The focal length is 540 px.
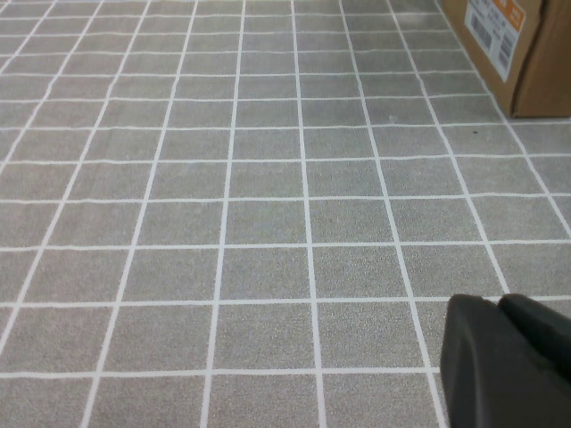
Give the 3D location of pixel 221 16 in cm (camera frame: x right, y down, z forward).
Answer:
(-5.9, -20.6, 53.3)

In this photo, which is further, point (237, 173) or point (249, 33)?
point (249, 33)

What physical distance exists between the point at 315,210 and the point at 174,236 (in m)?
0.084

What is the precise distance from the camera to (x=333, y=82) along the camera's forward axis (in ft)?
1.429

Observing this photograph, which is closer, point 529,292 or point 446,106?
point 529,292

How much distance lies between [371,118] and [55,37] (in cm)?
30.7

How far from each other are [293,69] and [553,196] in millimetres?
227

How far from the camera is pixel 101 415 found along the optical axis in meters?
0.229

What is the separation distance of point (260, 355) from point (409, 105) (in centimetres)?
24.3

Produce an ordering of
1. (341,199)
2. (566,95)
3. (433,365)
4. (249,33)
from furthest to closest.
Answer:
(249,33) > (566,95) > (341,199) > (433,365)

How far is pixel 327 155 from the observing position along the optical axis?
0.364 m

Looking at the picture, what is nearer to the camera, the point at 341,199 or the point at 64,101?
the point at 341,199

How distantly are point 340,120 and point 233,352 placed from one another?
0.684 feet

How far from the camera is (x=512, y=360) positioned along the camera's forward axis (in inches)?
1.82

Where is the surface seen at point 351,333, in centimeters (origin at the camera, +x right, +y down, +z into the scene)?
(3.3, 5.1, 25.8)

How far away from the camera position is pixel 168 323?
26.3 cm

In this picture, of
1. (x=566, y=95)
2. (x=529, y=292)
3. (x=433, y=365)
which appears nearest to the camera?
(x=433, y=365)

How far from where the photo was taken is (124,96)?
0.423 m

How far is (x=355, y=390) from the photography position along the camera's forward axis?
0.773 ft

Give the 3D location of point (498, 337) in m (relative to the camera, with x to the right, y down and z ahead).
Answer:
(0.030, 0.015, 0.075)

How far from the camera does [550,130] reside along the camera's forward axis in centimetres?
38.3

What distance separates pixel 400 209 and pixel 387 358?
0.106 metres

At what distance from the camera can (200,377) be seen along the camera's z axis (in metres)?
0.241
